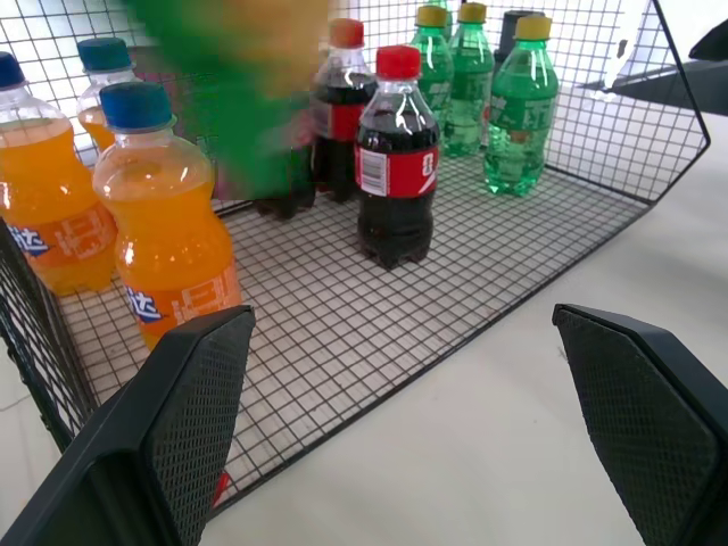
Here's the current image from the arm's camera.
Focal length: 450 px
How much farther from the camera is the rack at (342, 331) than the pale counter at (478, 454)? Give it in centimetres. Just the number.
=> 7.2
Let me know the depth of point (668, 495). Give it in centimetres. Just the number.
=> 6.7
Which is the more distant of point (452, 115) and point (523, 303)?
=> point (452, 115)
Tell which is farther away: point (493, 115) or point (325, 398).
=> point (493, 115)
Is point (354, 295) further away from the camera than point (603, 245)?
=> No.
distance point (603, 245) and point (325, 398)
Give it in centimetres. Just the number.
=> 27.9
